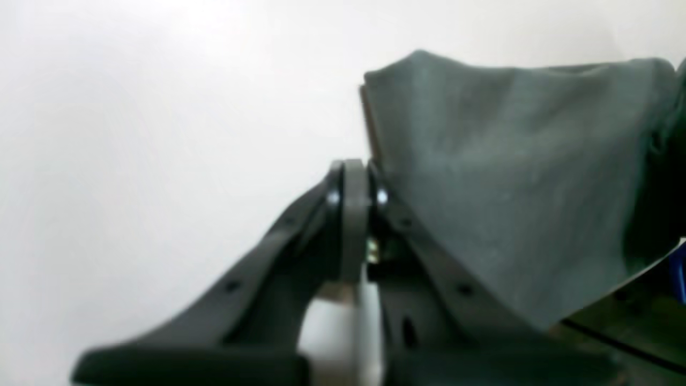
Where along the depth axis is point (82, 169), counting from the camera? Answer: Along the camera's viewing axis, point (82, 169) is 3 inches out.
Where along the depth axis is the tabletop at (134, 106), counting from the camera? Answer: Along the camera's viewing axis, the tabletop at (134, 106) is 3 inches out.
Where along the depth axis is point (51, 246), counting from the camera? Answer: Along the camera's viewing axis, point (51, 246) is 3 inches out.
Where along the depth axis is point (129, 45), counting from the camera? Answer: Along the camera's viewing axis, point (129, 45) is 3 inches out.
